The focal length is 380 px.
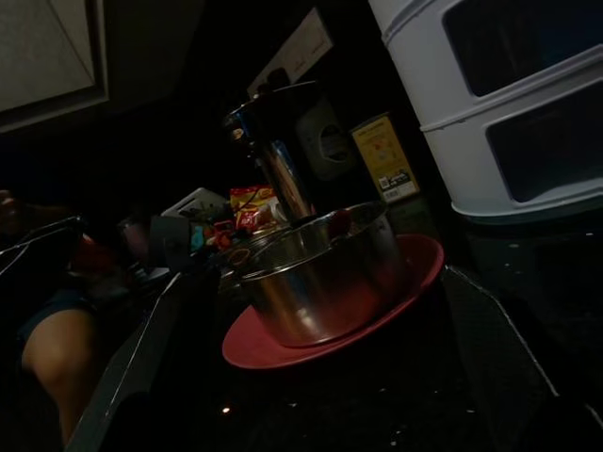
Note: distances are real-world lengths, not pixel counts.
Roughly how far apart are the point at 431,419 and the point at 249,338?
0.208m

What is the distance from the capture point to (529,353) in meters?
0.071

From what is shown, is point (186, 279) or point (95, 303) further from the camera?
point (95, 303)

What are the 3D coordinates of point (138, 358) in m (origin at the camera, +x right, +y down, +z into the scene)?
(-0.029, 0.025, 0.070)

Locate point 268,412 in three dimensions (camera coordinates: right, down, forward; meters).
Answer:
(-0.019, 0.127, 0.250)

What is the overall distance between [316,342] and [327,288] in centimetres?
4.4

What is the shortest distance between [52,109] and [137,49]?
13.86 inches

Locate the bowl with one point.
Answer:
(320, 277)

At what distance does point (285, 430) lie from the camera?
0.225 meters

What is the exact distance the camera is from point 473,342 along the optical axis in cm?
9.0

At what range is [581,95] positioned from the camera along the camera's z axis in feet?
1.006

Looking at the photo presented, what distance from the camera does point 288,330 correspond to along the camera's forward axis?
0.296 meters

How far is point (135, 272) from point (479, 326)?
1373mm

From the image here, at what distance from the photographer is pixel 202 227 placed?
107.8 centimetres

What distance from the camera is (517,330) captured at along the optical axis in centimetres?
7.5

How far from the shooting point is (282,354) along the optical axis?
302mm

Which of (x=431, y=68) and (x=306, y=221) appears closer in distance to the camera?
(x=431, y=68)

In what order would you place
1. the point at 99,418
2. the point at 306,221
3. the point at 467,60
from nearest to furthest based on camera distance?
the point at 99,418 → the point at 467,60 → the point at 306,221
